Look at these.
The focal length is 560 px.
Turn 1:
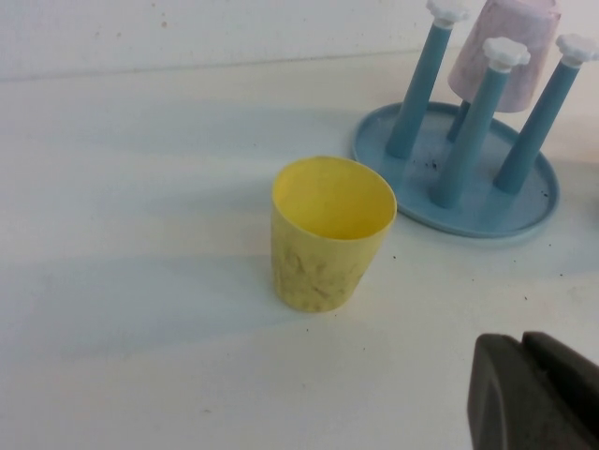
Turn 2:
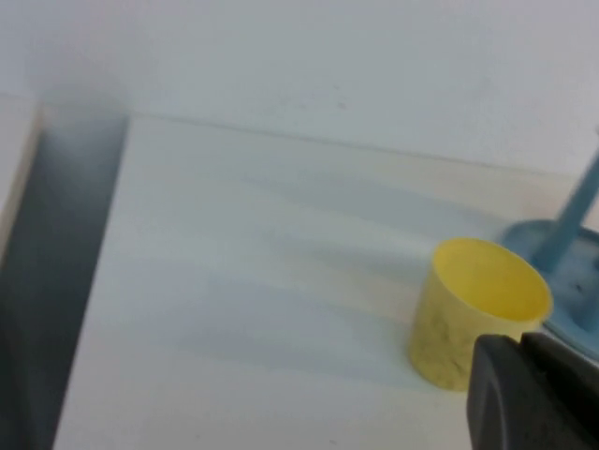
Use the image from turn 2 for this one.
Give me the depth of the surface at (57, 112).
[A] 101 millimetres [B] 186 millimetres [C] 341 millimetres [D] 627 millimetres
D
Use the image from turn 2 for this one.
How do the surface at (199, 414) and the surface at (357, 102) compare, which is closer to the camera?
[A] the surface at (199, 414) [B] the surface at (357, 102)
A
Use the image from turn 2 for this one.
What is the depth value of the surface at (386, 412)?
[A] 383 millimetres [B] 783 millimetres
A
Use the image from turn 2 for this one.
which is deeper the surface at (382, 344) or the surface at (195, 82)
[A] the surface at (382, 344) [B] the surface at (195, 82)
B
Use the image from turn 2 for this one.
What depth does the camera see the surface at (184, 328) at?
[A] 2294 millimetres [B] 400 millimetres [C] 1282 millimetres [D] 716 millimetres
B
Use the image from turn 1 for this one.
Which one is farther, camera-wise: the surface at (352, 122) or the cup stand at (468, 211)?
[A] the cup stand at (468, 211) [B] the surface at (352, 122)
B
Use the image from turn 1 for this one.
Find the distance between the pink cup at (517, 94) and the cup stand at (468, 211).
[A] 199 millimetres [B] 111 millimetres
B
